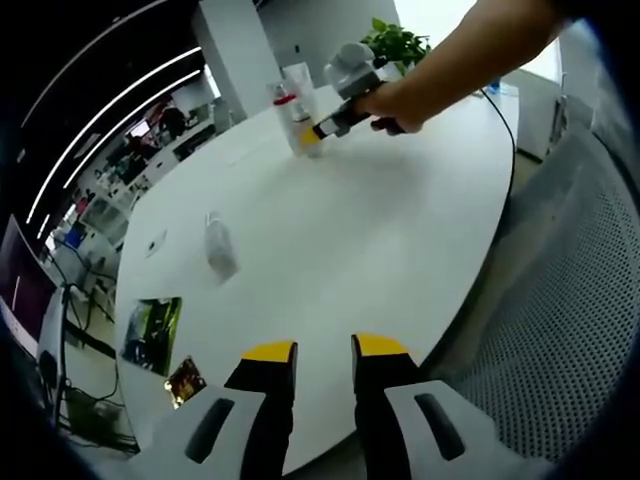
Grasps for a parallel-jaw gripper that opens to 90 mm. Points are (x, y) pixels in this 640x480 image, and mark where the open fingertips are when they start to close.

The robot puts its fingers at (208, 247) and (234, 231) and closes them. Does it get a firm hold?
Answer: Yes

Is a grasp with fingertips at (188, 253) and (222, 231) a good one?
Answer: No

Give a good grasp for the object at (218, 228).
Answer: [[202, 248], [242, 234]]

